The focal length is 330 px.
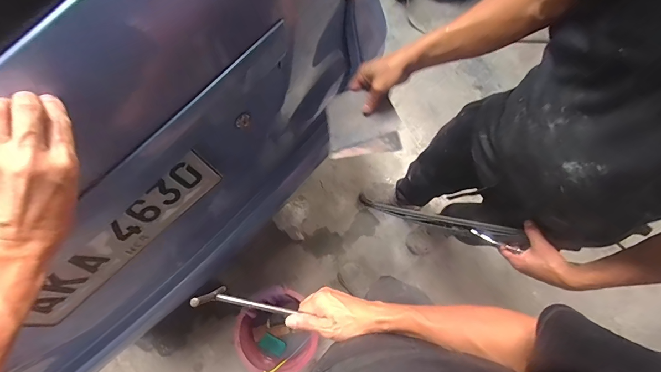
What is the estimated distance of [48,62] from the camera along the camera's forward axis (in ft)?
1.923

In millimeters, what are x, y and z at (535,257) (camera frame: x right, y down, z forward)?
(369, 129, 589)

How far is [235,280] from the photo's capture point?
1.310 metres

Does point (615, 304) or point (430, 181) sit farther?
point (615, 304)

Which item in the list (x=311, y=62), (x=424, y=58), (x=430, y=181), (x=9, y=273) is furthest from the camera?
(x=430, y=181)

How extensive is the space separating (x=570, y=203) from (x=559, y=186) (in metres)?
0.043

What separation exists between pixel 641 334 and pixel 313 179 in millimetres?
1433

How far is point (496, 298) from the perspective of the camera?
1324 mm

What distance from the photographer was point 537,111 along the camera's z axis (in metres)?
0.483

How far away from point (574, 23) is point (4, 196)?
0.678 meters

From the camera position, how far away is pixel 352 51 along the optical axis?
0.767 m

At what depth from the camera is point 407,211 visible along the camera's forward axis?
73.5 cm

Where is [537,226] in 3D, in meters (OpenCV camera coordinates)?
(0.395, 0.076, 0.623)

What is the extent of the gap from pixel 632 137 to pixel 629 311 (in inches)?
50.92

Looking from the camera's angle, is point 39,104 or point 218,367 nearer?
point 39,104

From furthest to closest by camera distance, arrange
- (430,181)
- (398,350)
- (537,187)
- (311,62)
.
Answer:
(430,181)
(311,62)
(537,187)
(398,350)

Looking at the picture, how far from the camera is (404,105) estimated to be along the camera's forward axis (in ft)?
4.966

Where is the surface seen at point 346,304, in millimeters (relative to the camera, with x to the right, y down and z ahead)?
(23, 173, 478)

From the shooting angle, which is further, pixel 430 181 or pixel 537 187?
pixel 430 181

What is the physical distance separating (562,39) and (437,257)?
3.343 ft

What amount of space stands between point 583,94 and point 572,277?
30.9 cm

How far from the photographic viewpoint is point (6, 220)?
253 mm

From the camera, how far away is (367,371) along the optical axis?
1.253ft
